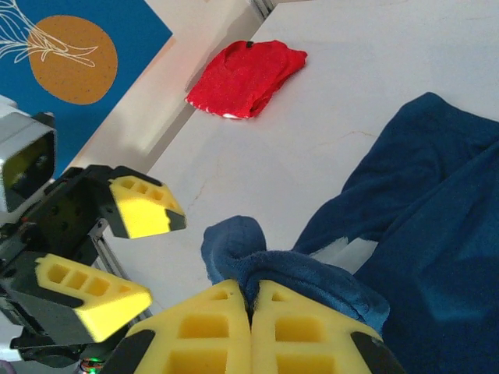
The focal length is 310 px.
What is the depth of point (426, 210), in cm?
31.0
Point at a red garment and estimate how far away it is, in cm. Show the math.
Location: (238, 83)
Edge pixels: (211, 112), (279, 41)
Size in pixels = sqrt((279 - 211)**2 + (112 - 41)**2) = 98 px
Physical size ~ 19.8 cm
Depth = focal length * physical size / size in pixels = 310 * 19.8 / 98 = 62.6 cm
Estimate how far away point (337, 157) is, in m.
0.44
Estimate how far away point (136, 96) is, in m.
0.69
